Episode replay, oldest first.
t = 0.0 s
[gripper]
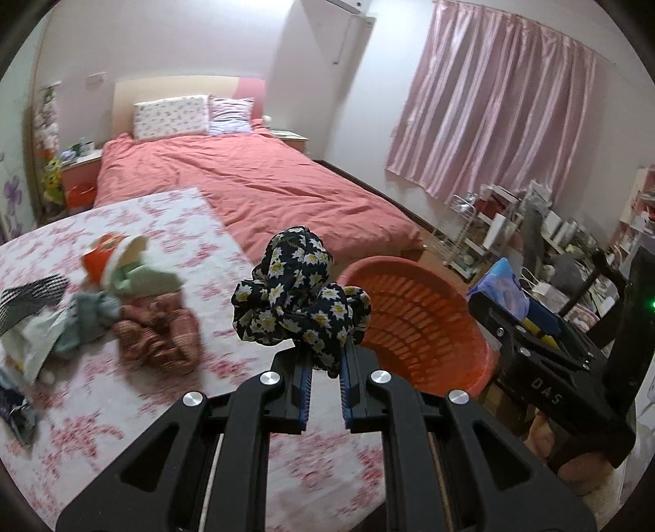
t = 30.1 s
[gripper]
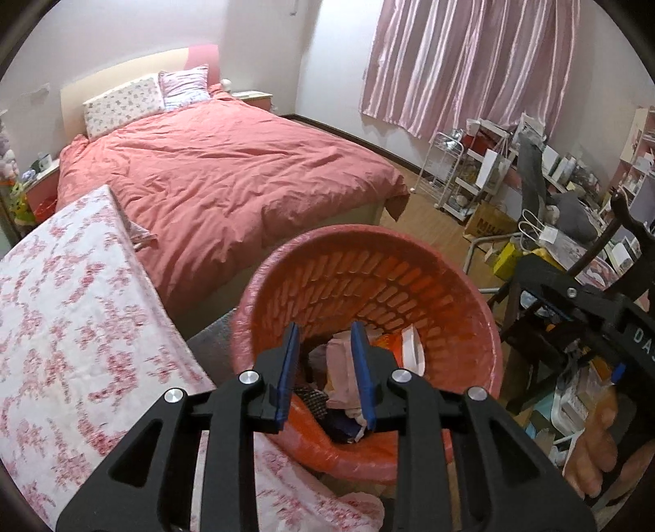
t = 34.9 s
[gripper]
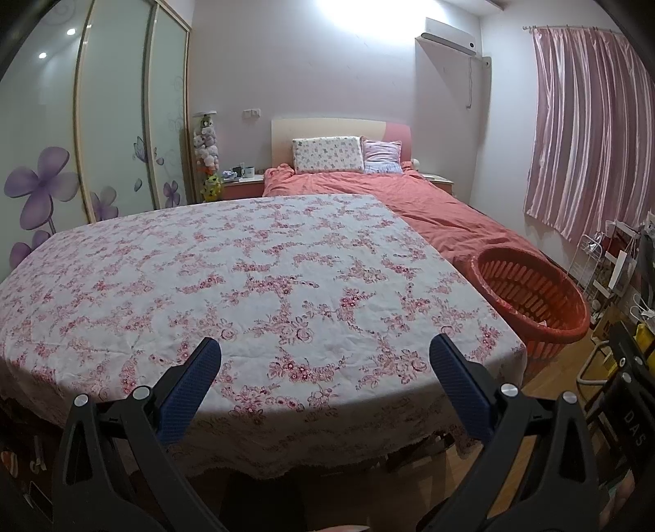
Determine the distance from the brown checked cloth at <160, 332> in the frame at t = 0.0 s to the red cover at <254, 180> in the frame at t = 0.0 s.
around 1165mm
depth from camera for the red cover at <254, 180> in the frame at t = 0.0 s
around 1212mm
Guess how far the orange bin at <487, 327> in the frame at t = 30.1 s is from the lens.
around 240mm
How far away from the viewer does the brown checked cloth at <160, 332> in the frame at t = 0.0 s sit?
around 186mm
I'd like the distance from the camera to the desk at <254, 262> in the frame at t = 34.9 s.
around 358mm
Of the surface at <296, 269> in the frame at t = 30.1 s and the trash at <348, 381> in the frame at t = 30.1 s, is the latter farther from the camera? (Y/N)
Y
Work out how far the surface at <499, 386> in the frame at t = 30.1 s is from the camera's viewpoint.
around 190mm
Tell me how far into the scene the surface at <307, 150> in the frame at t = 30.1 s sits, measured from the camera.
around 1028mm
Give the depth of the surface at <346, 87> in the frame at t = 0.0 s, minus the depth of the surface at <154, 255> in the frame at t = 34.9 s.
2265mm
